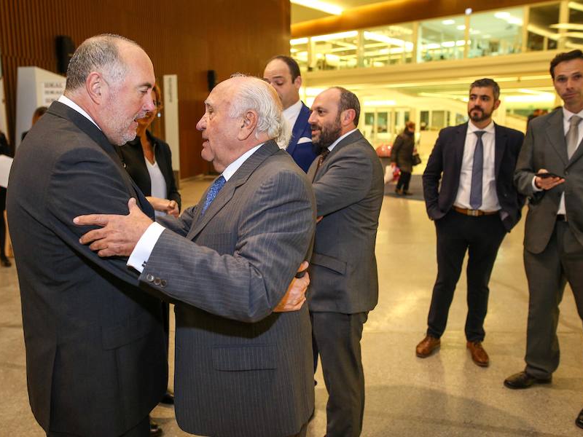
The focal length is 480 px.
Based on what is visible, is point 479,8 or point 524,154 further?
point 479,8

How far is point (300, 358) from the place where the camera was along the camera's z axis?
1392 millimetres

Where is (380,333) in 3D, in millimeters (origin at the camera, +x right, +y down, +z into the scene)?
(706, 915, 3833)

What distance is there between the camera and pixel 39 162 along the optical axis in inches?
46.1

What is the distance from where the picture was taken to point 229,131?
139cm

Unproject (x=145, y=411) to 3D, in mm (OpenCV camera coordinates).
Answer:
(-445, 589, 1453)

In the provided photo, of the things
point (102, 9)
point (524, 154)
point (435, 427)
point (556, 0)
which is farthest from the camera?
point (556, 0)

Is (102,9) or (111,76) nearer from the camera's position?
(111,76)

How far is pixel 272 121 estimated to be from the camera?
1.40 metres

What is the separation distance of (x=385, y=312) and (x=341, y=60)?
62.0ft

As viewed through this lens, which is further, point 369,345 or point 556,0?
point 556,0

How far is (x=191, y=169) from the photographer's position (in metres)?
14.3

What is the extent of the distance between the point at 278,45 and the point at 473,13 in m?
7.39

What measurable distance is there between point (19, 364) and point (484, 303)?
3.32 meters

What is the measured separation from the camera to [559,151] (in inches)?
112

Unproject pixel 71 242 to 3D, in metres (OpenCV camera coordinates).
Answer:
(-0.54, 0.06, 1.18)

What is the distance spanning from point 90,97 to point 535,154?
2657mm

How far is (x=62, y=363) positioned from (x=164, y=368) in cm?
34

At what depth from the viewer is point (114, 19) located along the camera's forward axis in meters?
10.2

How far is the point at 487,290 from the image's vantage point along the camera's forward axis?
351cm

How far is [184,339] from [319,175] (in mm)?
1173

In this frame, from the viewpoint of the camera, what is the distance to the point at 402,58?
19.3m

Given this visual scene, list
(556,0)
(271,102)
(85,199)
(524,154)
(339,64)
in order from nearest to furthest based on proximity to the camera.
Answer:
(85,199) < (271,102) < (524,154) < (556,0) < (339,64)
